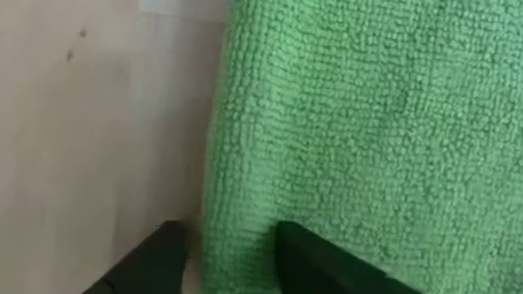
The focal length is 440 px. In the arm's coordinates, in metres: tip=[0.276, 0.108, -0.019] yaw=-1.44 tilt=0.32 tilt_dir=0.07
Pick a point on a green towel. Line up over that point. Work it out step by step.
Green towel: at (423, 113)
Where the gripper would land: (241, 241)
Offset right in the image ≈ 0.039 m
Offset up in the image ≈ 0.031 m
Image right, in the arm's axes = (cos(yaw), sin(yaw)) = (cos(-1.44), sin(-1.44)) = (0.130, -0.991)
Image up, in the arm's axes = (-sin(yaw), cos(yaw)) = (0.991, 0.130)
Move = offset right × image right + offset up × image up = 0.039 × (0.130, -0.991) + 0.031 × (0.991, 0.130) = (0.036, -0.035) m
Goal = tip + move = (0.276, 0.108) + (0.036, -0.035) = (0.312, 0.073) m
Length of the move = √(0.036² + (-0.035)²) = 0.050 m
Lined up already (within 0.02 m)? 0.050 ≥ 0.02, so no
